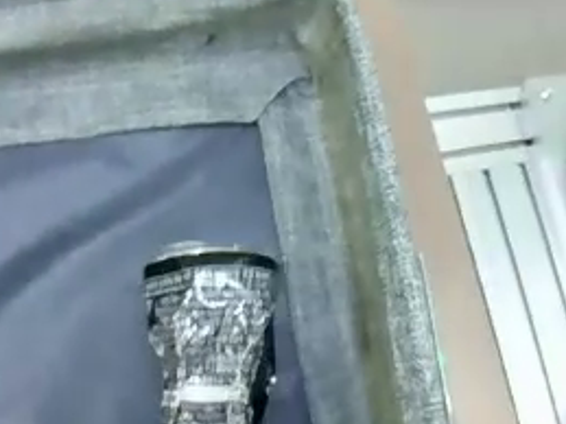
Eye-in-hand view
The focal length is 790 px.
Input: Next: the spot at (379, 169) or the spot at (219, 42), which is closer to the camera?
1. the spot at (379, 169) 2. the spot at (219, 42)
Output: 1
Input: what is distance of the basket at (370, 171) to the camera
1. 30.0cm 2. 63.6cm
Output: 1
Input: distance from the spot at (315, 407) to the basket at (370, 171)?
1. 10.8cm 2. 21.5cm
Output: 1
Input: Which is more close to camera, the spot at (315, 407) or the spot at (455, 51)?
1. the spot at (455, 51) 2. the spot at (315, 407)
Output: 2
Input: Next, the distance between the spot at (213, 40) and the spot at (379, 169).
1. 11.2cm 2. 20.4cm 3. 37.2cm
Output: 1
